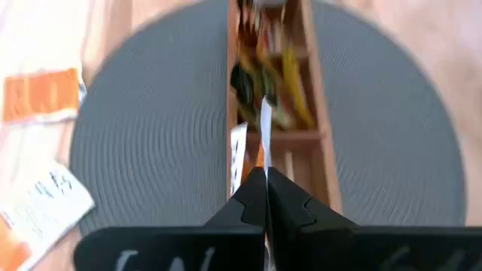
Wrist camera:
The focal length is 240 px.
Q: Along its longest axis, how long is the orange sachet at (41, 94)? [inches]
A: About 2.8 inches
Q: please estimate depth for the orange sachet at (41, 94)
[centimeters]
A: About 24.1 centimeters
